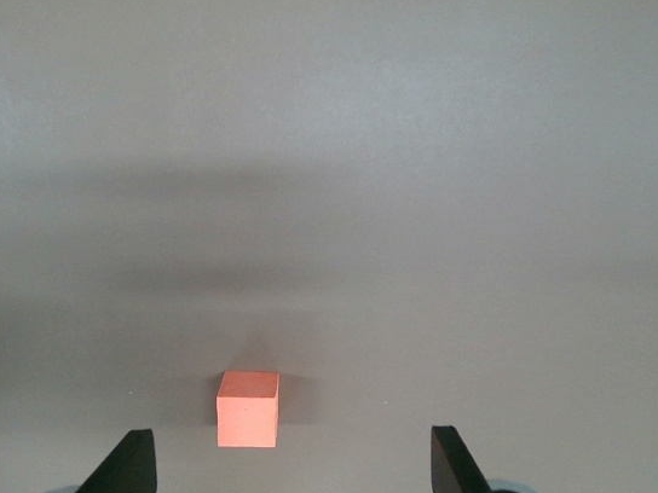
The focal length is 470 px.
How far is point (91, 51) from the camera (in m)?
0.447
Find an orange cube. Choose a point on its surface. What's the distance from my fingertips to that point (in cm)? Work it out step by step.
Where the fingertips would meet: pixel (293, 435), depth ≈ 16.4 cm
Orange cube: pixel (247, 396), depth ≈ 48.9 cm
Forward = object depth − fingertip depth = 48.9 − 16.4 = 32.5 cm
Right of the fingertips ≈ -7.0 cm
Down from the fingertips ≈ 7.8 cm
Distance = √(forward² + right² + down²) = √(32.5² + (-7.0)² + 7.8²) = 34.1 cm
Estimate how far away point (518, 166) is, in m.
0.490
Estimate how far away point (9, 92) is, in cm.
45.3
